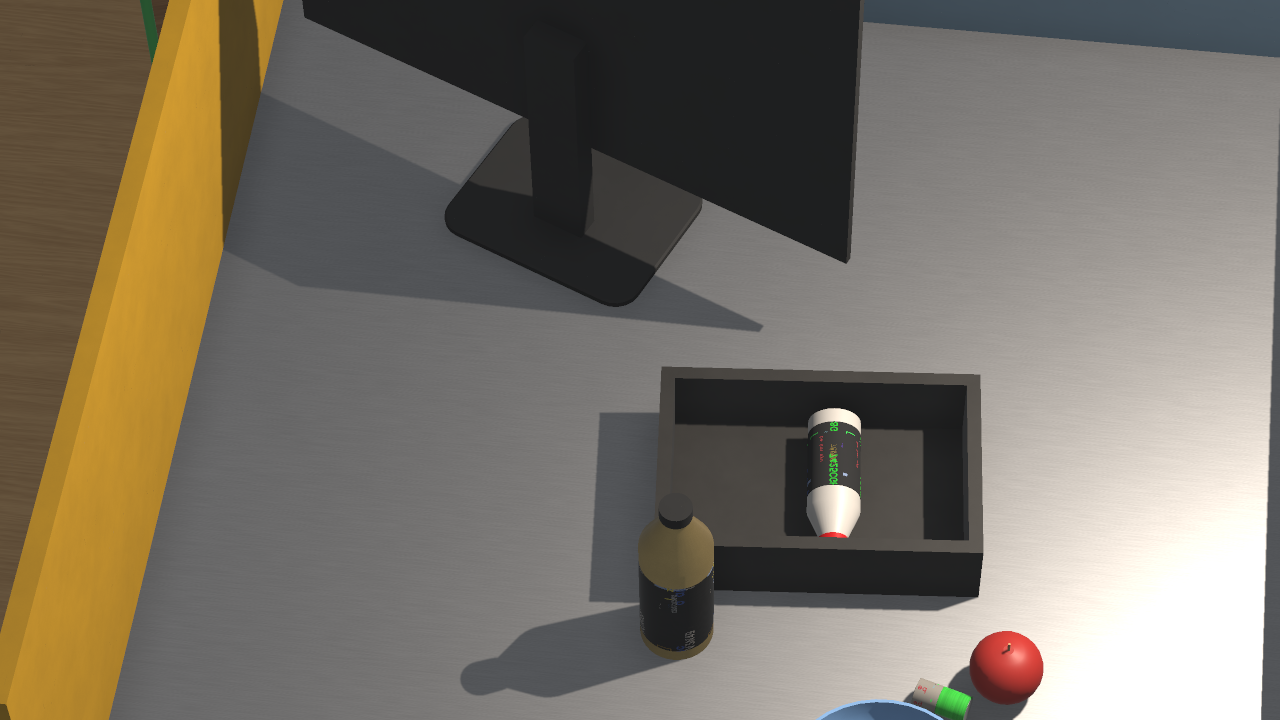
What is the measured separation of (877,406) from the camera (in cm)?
349.1

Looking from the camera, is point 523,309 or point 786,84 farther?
point 523,309

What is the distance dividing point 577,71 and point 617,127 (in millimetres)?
93

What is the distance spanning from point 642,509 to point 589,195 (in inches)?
13.41

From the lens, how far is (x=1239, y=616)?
3.392 metres

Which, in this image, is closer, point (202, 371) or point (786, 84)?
point (786, 84)

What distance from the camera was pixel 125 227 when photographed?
3248 millimetres

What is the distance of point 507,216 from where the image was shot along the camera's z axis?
3666 millimetres

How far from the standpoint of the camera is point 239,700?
3.354 metres

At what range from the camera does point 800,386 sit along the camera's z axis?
3.470m

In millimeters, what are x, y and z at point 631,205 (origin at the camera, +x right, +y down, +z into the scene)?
(-8, -154, 3672)

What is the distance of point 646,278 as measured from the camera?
3619 millimetres

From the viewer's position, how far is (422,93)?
3774mm

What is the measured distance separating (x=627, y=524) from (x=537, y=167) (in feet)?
1.243

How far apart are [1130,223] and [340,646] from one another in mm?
904

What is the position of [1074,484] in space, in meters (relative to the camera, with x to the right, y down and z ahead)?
(0.410, 0.118, 3.481)

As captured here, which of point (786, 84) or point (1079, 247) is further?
point (1079, 247)
